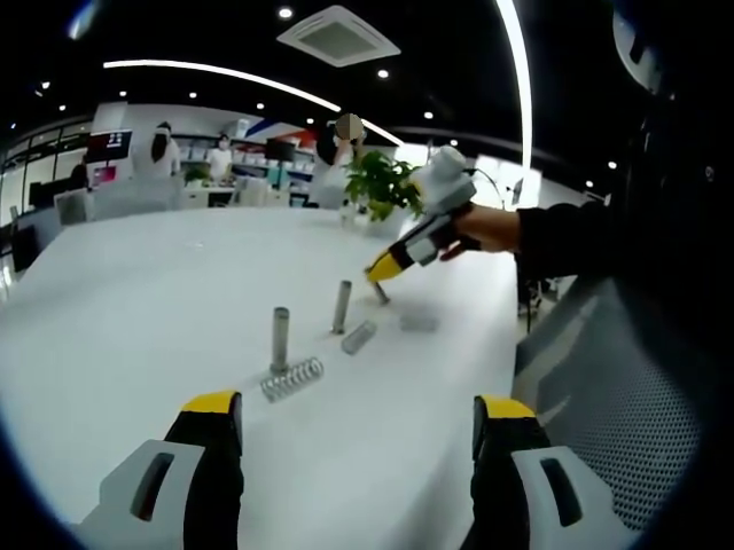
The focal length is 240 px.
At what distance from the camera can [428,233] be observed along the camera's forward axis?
28.2 centimetres

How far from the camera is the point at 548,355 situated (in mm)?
228

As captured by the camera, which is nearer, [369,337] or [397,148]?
[369,337]

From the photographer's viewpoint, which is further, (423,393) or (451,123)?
(451,123)

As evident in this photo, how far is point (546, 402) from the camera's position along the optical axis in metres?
0.17

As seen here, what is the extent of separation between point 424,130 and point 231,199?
4000 mm

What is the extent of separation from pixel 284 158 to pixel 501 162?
4.08 metres

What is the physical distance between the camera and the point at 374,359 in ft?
0.77

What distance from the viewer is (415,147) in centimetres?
485.6

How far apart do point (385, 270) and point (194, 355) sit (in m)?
0.24

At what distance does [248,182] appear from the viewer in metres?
2.71

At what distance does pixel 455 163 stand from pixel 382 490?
31.7 cm

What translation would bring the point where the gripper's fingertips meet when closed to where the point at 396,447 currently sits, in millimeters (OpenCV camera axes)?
(19, 55, 25)

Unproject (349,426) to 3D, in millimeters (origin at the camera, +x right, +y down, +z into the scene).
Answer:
(-11, 102, 152)

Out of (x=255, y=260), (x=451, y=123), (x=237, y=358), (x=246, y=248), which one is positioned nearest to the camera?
(x=237, y=358)

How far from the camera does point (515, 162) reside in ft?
12.32

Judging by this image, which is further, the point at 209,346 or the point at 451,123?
the point at 451,123

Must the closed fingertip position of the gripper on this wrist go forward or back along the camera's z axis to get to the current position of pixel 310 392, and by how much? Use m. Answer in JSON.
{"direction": "forward", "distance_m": 0.060}

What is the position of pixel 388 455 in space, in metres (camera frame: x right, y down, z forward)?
(0.016, 0.115, 0.133)

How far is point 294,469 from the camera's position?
11.0 centimetres

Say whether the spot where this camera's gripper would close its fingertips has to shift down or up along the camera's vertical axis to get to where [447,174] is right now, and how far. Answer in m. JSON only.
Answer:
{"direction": "up", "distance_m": 0.188}

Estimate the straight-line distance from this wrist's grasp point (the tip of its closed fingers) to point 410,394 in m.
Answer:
0.09

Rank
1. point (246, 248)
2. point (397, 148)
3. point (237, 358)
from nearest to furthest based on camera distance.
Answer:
point (237, 358) → point (246, 248) → point (397, 148)

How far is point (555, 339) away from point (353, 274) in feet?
1.17

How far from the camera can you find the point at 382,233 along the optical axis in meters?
0.90

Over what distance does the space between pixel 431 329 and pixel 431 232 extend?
127 mm

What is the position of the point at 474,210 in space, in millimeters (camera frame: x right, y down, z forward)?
(137, -92, 272)
